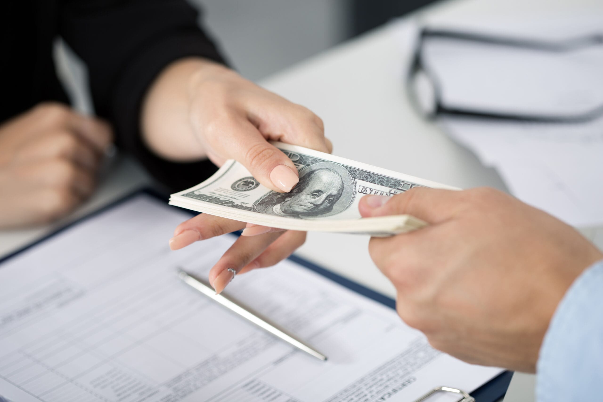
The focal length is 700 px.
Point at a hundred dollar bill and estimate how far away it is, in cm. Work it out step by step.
Position in the image: (307, 197)
Opposite edges: (172, 195), (454, 188)
Apparent size = √((454 − 172)² + (195 − 188)²) = 282 px
True size ≈ 14.6 cm
Depth = focal length × true size ÷ apparent size = 700 × 14.6 ÷ 282 = 36.2 cm
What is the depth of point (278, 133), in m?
0.391
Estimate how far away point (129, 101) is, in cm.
51.8
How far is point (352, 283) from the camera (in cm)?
40.7
